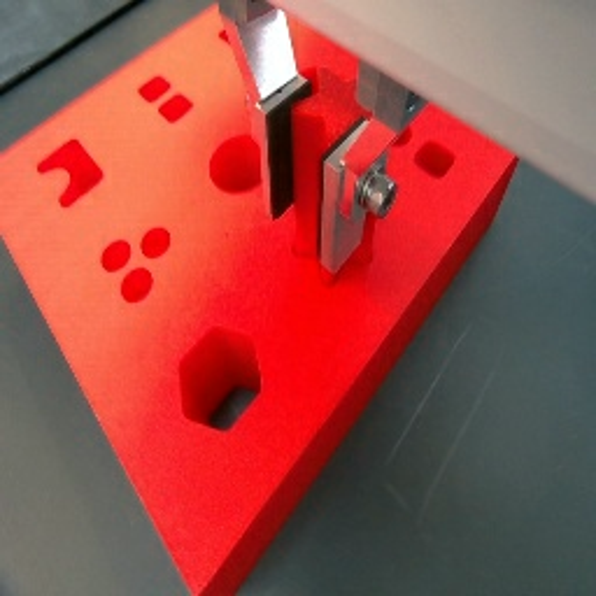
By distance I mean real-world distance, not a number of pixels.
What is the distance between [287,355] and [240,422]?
2.7 centimetres

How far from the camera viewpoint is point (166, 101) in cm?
22.9

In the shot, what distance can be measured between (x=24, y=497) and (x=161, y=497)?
0.104m

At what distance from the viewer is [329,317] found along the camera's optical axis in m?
0.156

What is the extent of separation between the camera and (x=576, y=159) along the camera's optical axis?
60 millimetres

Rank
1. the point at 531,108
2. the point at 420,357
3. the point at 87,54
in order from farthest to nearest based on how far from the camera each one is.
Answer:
the point at 87,54 > the point at 420,357 > the point at 531,108

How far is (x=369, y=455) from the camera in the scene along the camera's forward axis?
6.99 inches

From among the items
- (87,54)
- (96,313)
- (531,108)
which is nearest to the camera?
(531,108)

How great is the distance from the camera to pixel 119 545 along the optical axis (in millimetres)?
168

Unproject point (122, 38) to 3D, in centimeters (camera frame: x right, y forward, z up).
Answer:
(-17.1, 36.3, 19.7)

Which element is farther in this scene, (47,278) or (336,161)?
(47,278)

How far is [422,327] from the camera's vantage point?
20.5 cm

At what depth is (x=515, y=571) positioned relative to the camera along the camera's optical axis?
15.3 centimetres

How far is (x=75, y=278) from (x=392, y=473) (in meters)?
0.168

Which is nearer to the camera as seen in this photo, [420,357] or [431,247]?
[431,247]

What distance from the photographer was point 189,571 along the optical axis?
0.389 feet

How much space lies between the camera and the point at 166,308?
16.3cm

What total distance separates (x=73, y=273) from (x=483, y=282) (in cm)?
22.3

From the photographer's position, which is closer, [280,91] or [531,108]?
[531,108]

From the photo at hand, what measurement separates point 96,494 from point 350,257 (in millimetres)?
152

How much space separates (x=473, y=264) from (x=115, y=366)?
0.659ft

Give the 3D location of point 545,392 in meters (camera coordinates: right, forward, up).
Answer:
(0.130, 0.184, -0.036)

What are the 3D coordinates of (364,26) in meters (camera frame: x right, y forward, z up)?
(0.016, 0.079, 0.044)
